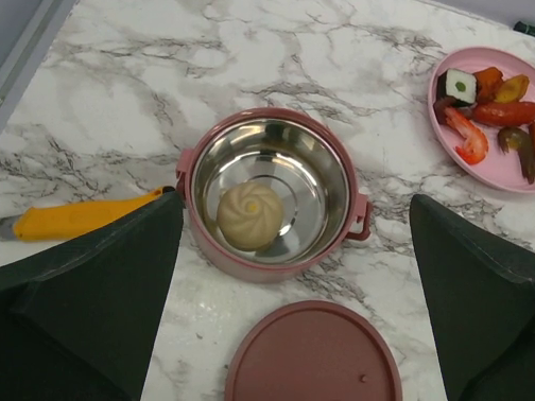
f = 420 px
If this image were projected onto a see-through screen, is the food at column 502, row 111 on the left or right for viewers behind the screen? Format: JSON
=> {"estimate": "left"}
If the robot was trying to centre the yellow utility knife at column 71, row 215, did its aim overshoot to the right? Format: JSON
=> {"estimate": "yes"}
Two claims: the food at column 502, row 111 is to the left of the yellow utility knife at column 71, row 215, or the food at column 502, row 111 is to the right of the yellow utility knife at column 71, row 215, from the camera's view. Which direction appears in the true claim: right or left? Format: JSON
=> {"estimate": "right"}
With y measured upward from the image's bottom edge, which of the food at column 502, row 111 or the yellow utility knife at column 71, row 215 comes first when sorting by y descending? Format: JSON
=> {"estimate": "the food"}
